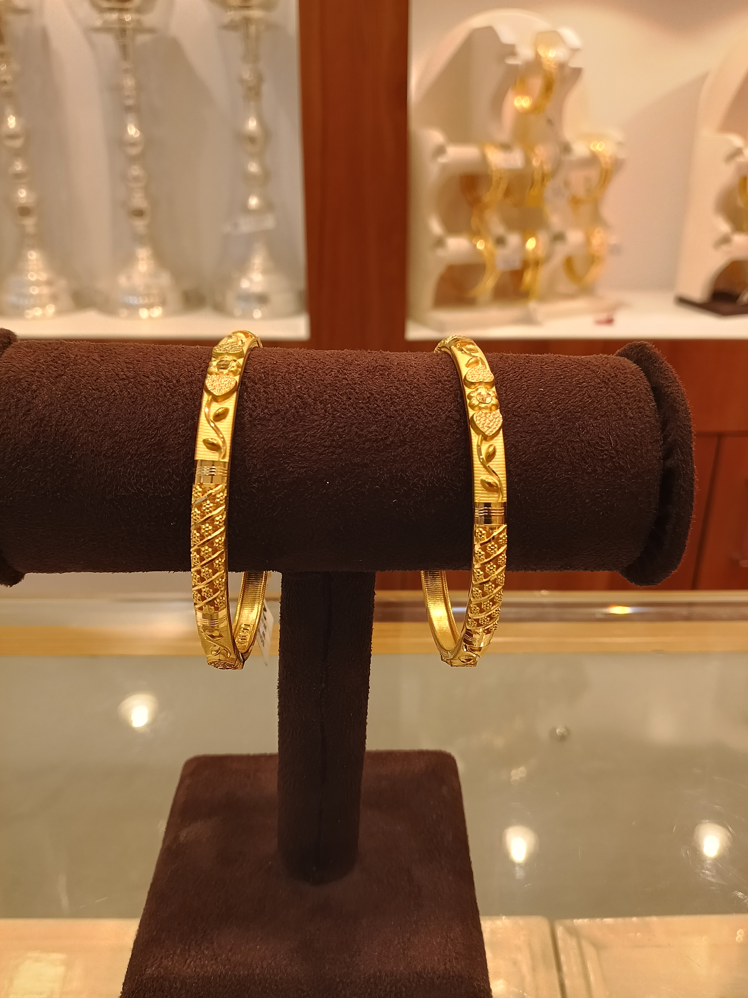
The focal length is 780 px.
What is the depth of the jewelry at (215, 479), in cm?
15.7
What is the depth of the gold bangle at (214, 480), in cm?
15.7
